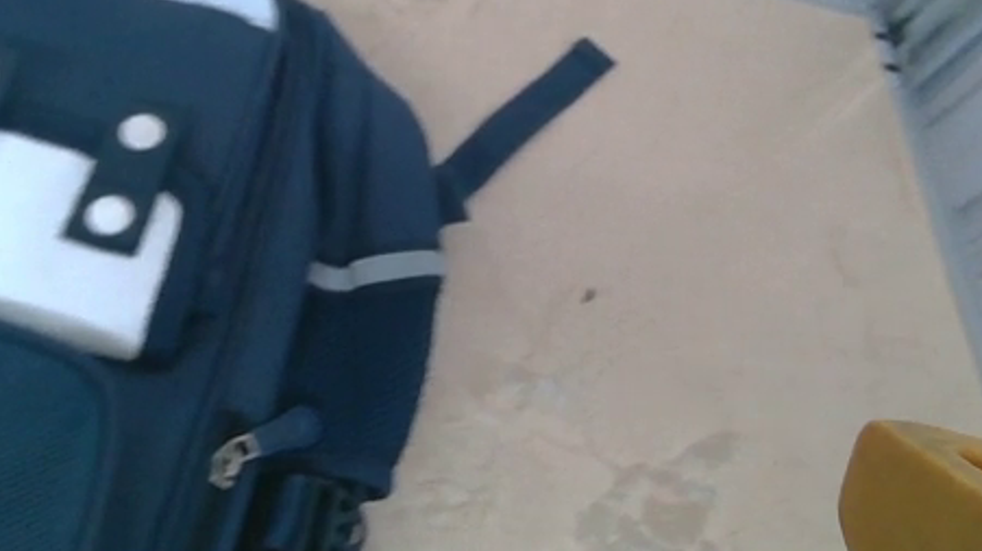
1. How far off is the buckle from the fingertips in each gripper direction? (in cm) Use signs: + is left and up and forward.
[3.4, -15.3, 12.2]
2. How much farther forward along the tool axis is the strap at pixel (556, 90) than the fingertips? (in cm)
38.4
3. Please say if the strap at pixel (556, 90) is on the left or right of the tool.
right
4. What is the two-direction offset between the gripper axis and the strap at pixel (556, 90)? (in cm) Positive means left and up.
[-7.9, -10.7]
